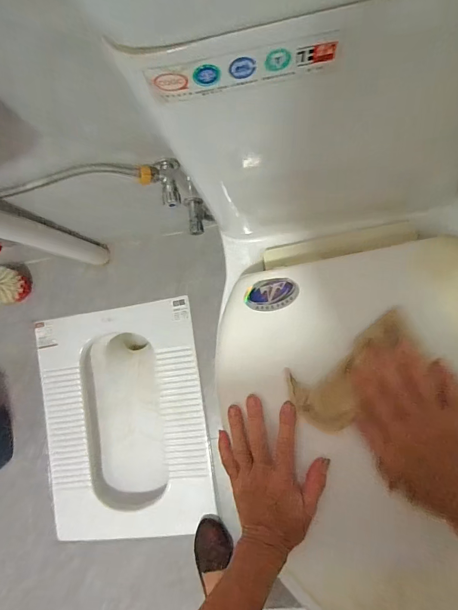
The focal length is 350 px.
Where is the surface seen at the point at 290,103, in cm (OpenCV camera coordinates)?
(6.9, -22.6, 38.7)

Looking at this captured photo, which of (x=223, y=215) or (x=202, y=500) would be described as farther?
(x=202, y=500)

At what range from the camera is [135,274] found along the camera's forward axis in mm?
924

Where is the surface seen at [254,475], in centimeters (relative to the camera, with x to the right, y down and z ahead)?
(2.8, 18.9, 38.3)

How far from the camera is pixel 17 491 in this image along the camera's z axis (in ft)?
3.130

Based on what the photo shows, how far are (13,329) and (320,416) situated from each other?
0.923 meters

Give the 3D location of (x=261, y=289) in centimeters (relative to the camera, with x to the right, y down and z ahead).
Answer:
(3.8, -1.9, 40.8)

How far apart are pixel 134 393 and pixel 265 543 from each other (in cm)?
74.8

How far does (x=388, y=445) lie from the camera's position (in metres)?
0.349

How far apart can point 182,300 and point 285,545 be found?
2.064ft

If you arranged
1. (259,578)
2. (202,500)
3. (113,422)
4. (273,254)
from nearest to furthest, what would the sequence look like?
(259,578), (273,254), (202,500), (113,422)

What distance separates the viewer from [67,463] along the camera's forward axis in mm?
936

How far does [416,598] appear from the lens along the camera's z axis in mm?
364

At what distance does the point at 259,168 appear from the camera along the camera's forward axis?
0.425m

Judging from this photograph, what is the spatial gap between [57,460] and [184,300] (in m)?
0.558

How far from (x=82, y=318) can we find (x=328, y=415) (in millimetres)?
762

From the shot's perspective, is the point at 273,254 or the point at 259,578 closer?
the point at 259,578

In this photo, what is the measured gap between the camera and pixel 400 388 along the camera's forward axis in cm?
35.0

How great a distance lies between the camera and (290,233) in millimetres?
466

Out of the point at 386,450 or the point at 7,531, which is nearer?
the point at 386,450

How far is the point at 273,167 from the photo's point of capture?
426mm

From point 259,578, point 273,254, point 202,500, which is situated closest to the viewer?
point 259,578

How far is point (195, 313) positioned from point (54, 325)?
40.7 centimetres
